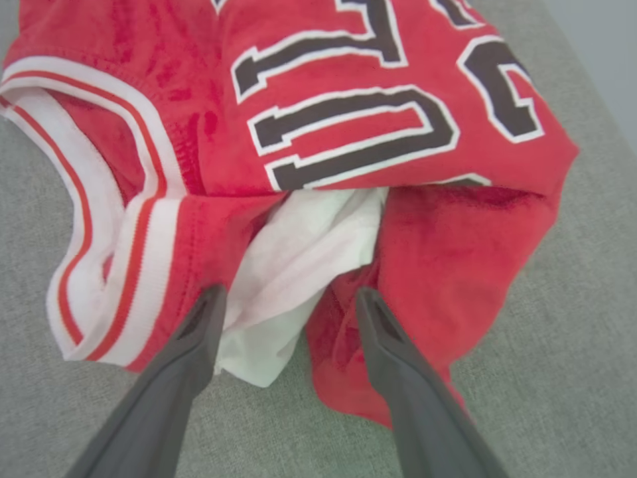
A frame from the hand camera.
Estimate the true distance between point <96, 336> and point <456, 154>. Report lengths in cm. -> Roughly 11.9 centimeters in a straight line.
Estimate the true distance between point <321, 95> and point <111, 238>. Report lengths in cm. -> Roughly 10.1 centimeters in a straight line.
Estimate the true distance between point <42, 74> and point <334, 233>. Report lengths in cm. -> Roughly 15.7 centimeters in a straight line.
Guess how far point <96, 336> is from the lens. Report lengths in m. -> Point <96, 336> sits about 0.092 meters away.
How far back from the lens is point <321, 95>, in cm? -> 10.0 centimeters.
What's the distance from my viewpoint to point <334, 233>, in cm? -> Maybe 11.0 centimeters.
